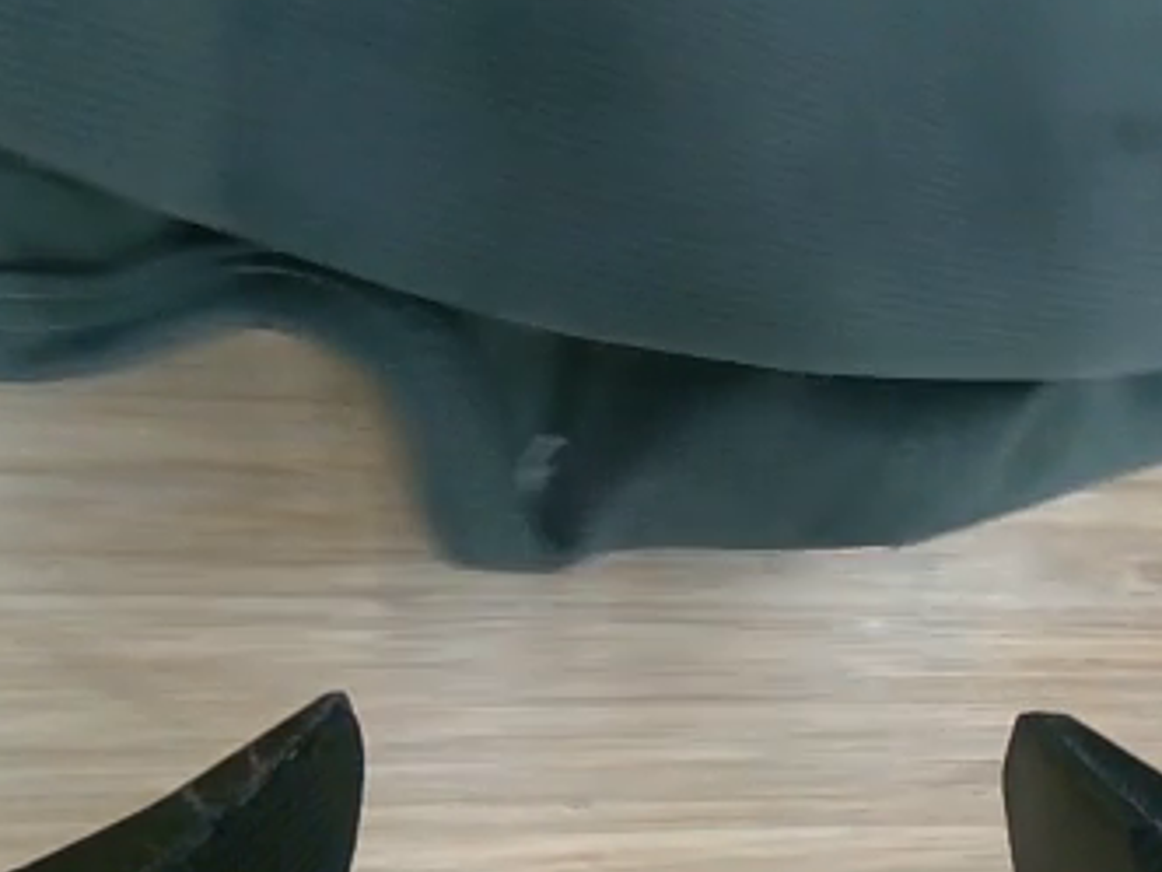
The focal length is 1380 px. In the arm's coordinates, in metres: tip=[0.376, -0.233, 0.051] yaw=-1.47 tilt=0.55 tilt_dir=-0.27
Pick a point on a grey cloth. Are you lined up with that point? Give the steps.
Grey cloth: at (796, 131)
Going straight down, the gripper lands at: (636, 607)
Offset right in the picture ≈ 0.019 m
Offset up in the picture ≈ 0.060 m
Picture right, in the arm's axes = (cos(yaw), sin(yaw)) = (cos(-1.47), sin(-1.47)) = (0.101, -0.995)
Picture up, in the arm's axes = (-sin(yaw), cos(yaw)) = (0.995, 0.101)
Move = offset right × picture right + offset up × picture up = 0.019 × (0.101, -0.995) + 0.060 × (0.995, 0.101) = (0.062, -0.013) m
Goal = tip + move = (0.376, -0.233) + (0.062, -0.013) = (0.438, -0.246) m
Length of the move = √(0.062² + (-0.013)²) = 0.063 m
Lined up (within 0.02 m)? 0.063 ≥ 0.02, so no
